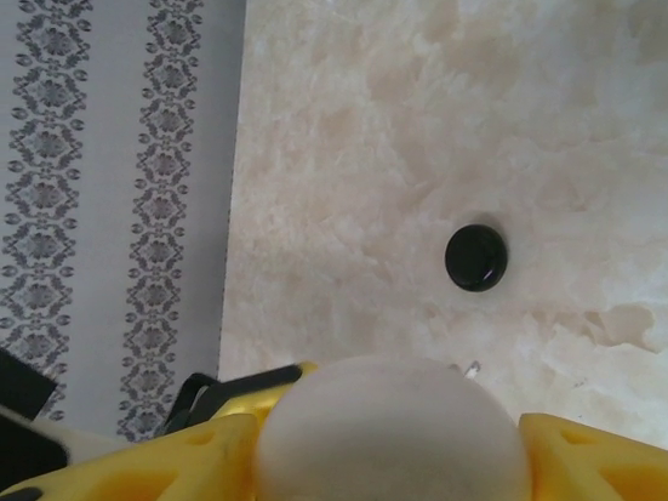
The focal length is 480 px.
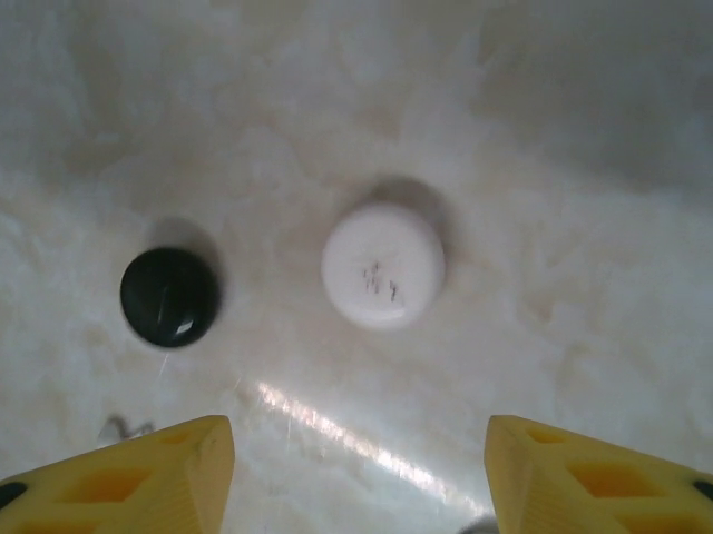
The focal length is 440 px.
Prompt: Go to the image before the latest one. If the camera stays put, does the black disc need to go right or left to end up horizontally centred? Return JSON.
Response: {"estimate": "left"}

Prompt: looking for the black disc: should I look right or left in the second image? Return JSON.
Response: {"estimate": "left"}

